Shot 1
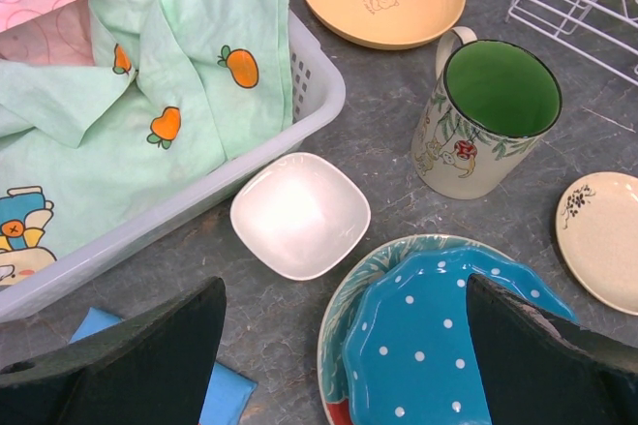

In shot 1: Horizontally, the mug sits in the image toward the right.
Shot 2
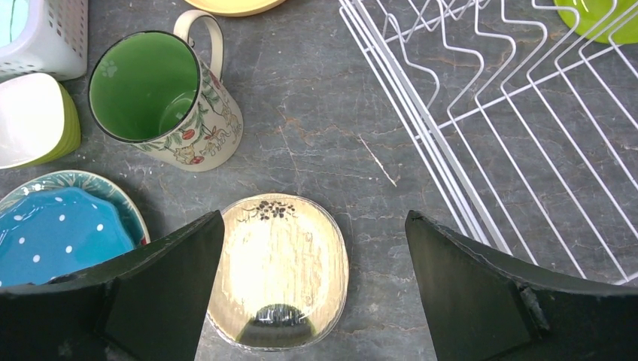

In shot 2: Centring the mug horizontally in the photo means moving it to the right.
